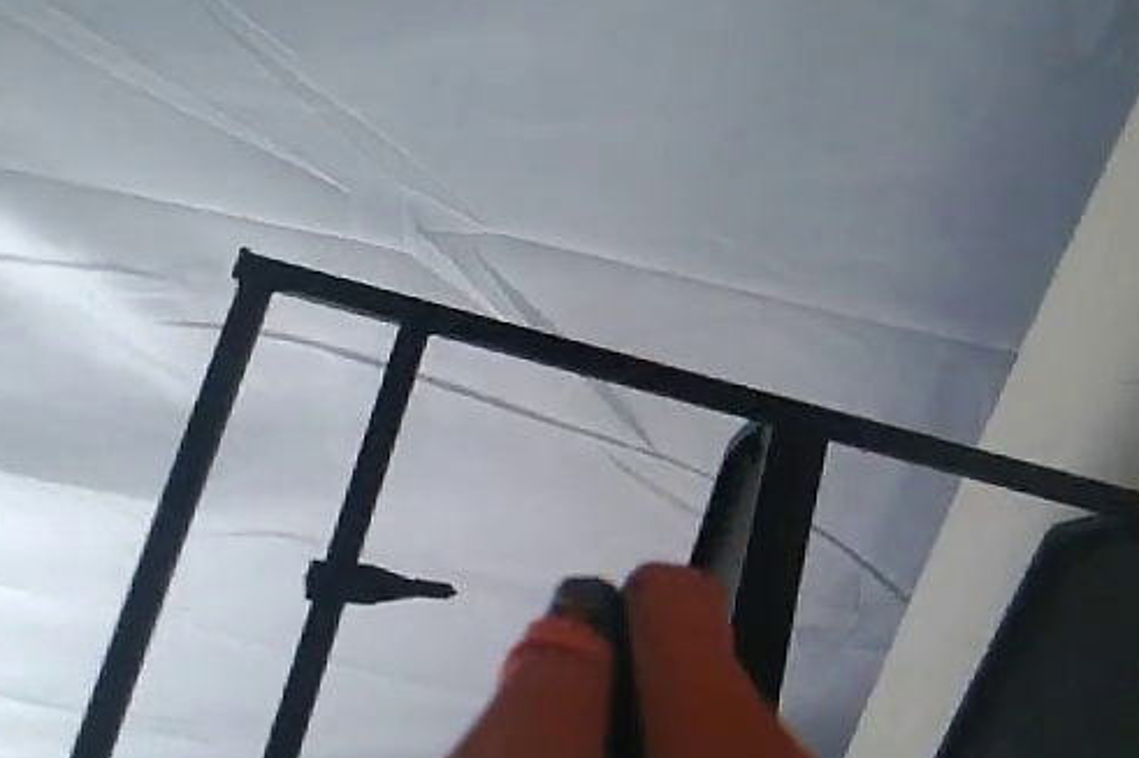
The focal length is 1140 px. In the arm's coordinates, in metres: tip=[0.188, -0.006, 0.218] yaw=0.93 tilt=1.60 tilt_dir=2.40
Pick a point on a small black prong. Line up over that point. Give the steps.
Small black prong: pixel (386, 587)
Going straight down, the gripper lands: right of the image
Gap right in the image ≈ -0.134 m
Gap up in the image ≈ 0.262 m
Image right, in the arm's axes = (cos(yaw), sin(yaw)) = (cos(0.93), sin(0.93)) = (0.598, 0.802)
Image up, in the arm's axes = (-sin(yaw), cos(yaw)) = (-0.802, 0.598)
Move = gap right * image right + gap up * image up = -0.134 * (0.598, 0.802) + 0.262 * (-0.802, 0.598) = (-0.290, 0.049) m
Goal = tip + move = (0.188, -0.006) + (-0.290, 0.049) = (-0.102, 0.043) m
Distance to move = sqrt((-0.290)^2 + 0.049^2) = 0.294 m
Lined up before moving (within 0.02 m)? 0.294 >= 0.02, so no
